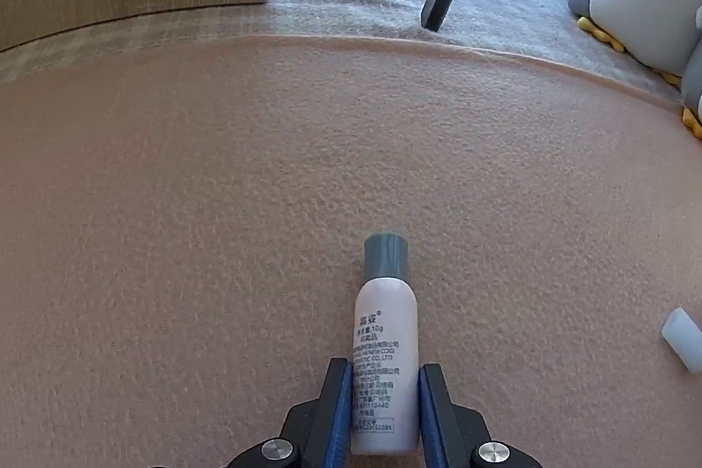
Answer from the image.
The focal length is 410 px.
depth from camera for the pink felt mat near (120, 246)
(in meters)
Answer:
0.130
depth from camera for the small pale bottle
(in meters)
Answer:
0.117
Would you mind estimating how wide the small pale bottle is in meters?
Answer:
0.020
